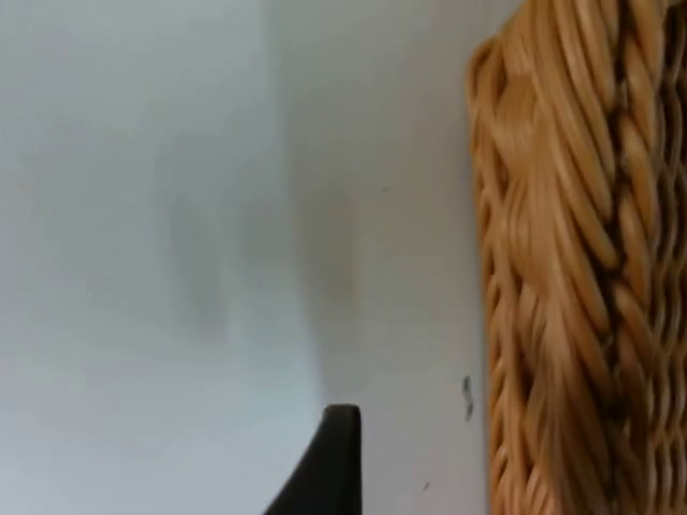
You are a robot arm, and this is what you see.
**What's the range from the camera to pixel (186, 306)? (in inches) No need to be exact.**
6 in

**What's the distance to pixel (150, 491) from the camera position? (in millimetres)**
154 mm

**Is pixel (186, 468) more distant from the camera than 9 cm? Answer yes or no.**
yes

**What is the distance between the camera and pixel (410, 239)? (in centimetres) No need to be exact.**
16 cm

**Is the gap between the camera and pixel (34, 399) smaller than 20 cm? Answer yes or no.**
yes

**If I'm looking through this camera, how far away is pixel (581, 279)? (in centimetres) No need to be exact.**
11 cm

